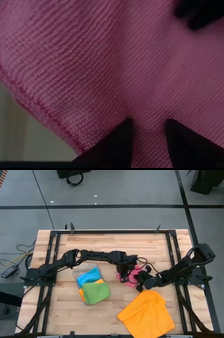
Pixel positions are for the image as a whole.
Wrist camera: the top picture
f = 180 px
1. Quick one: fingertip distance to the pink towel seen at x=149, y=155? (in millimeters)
15 mm
